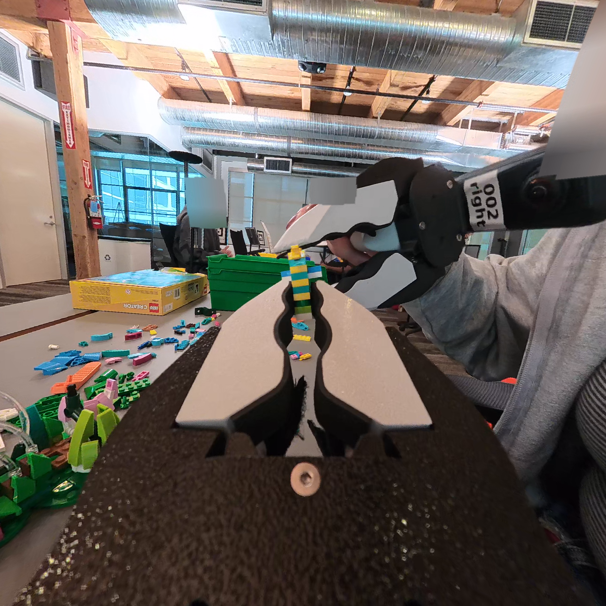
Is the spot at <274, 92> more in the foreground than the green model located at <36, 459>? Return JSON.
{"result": false}
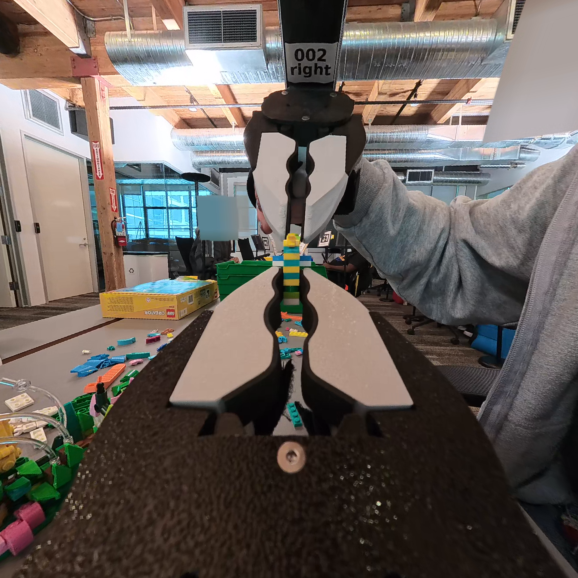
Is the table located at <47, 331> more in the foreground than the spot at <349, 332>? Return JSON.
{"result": false}
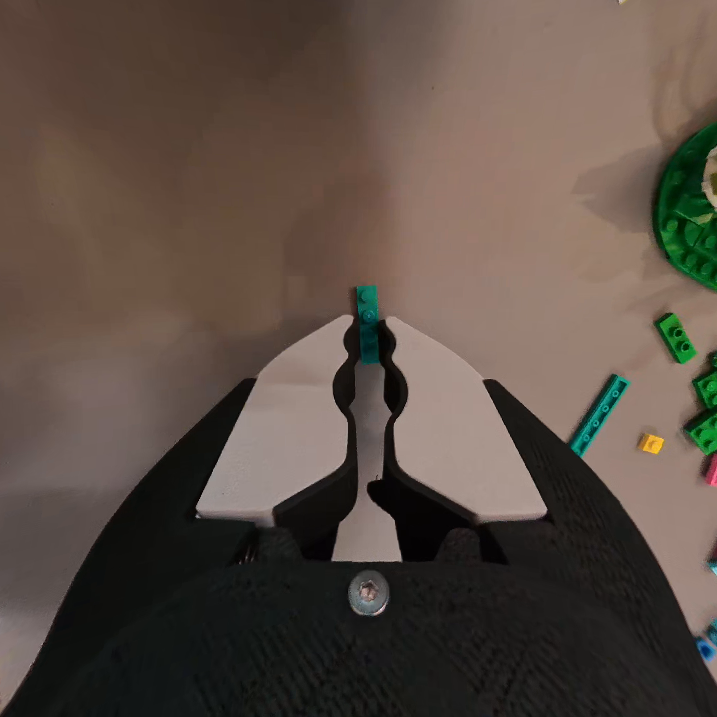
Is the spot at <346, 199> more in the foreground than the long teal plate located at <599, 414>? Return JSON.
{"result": true}
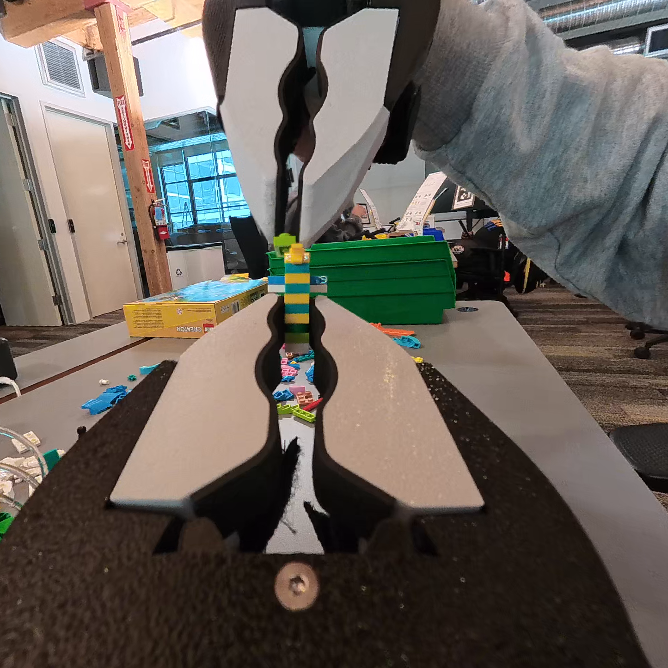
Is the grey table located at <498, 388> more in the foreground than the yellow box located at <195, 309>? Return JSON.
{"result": true}
